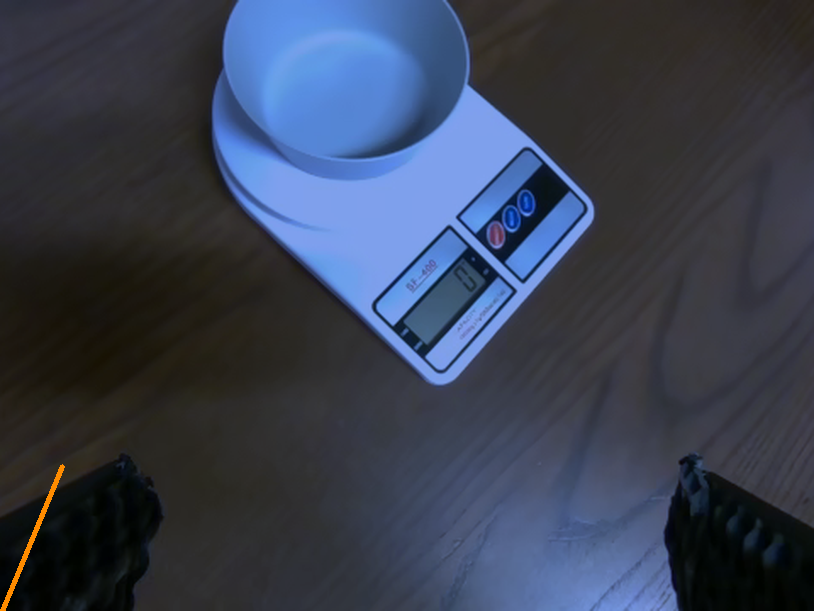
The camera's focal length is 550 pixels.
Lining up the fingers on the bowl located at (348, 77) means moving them 39 mm to the left and 51 mm up.
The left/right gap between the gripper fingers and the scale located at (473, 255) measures 34 mm to the right.
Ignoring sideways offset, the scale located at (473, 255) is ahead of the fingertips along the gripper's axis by 231 mm.
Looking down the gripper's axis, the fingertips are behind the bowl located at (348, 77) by 272 mm.
